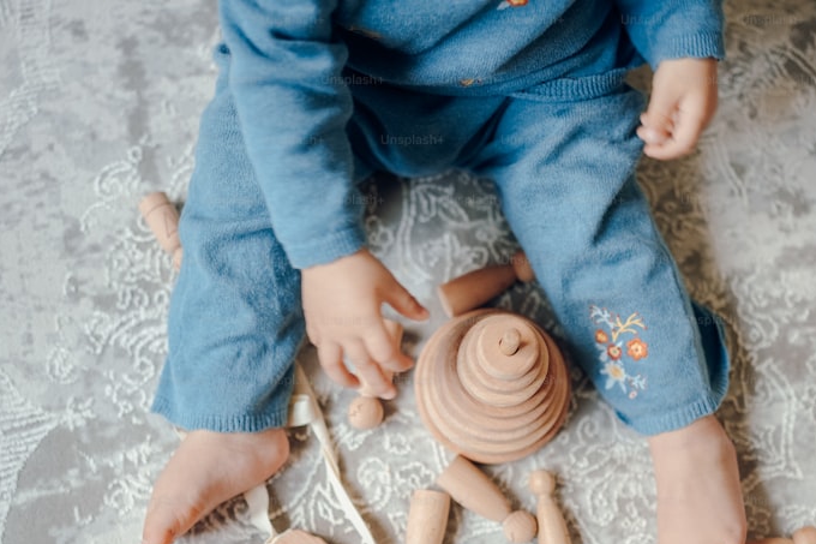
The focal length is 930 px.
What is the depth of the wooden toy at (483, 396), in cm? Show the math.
Edges: (413, 386), (570, 386)
Actual size ≈ 12.8 cm
Size in the image = 570 − 413 = 157 px
Distance from the camera = focal length × actual size ÷ size in the image = 930 × 12.8 ÷ 157 = 75.8 cm
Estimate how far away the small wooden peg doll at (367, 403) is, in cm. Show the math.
Edges: (402, 326), (359, 430)
Actual size ≈ 9.7 cm
Size in the image = √((402 − 359)² + (430 − 326)²) = 113 px
Distance from the camera = focal length × actual size ÷ size in the image = 930 × 9.7 ÷ 113 = 79.8 cm
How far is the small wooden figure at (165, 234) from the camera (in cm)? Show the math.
Edges: (142, 197), (179, 267)
Actual size ≈ 7.0 cm
Size in the image = √((179 − 142)² + (267 − 197)²) = 79 px
Distance from the camera = focal length × actual size ÷ size in the image = 930 × 7.0 ÷ 79 = 82.4 cm
